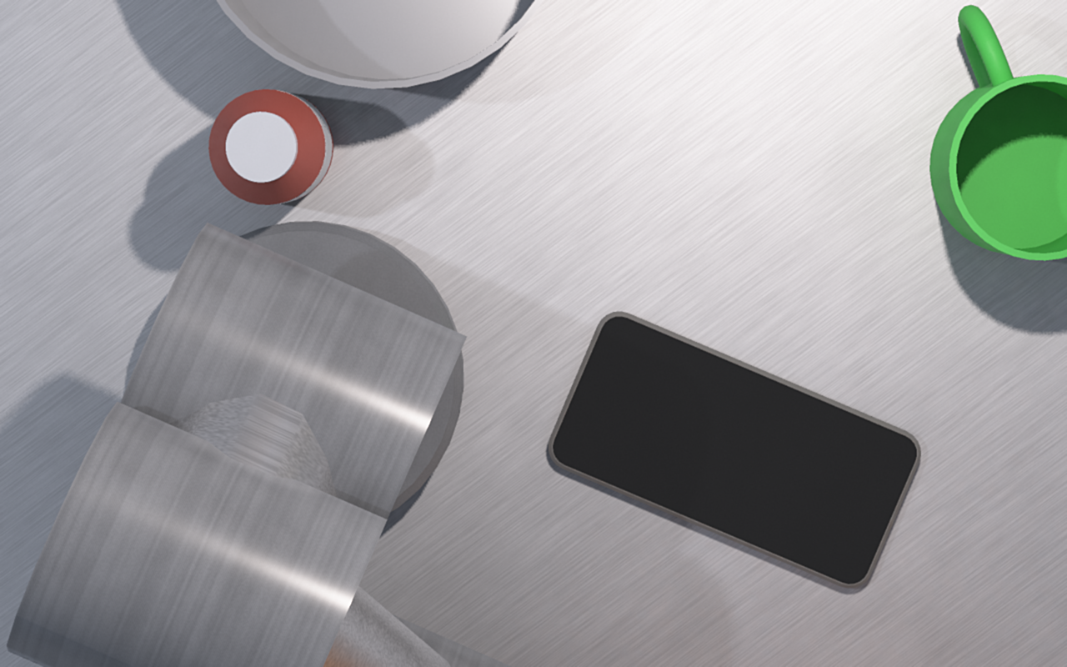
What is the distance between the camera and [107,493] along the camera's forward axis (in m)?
1.640

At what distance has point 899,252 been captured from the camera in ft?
6.347

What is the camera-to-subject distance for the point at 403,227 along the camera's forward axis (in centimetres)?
193.4

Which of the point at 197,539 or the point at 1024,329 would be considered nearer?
the point at 197,539

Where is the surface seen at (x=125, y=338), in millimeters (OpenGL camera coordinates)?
(-186, -2, -1937)

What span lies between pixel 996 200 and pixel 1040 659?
0.211m

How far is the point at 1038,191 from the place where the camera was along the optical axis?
192.9 cm

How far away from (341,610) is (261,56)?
1.236 ft

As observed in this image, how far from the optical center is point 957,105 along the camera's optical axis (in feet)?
6.286

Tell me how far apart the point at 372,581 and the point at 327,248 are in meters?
0.158

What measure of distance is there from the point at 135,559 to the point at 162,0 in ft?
1.245

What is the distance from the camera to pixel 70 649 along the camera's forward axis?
165.2 centimetres

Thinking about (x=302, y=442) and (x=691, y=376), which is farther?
(x=691, y=376)

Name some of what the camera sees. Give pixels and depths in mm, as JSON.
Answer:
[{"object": "mug", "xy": [1004, 153], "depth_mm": 1928}]

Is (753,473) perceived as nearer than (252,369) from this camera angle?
No

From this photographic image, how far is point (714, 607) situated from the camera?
6.370 ft

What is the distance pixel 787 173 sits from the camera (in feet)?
6.342

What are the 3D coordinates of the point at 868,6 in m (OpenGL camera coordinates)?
(0.152, 0.149, -1.930)
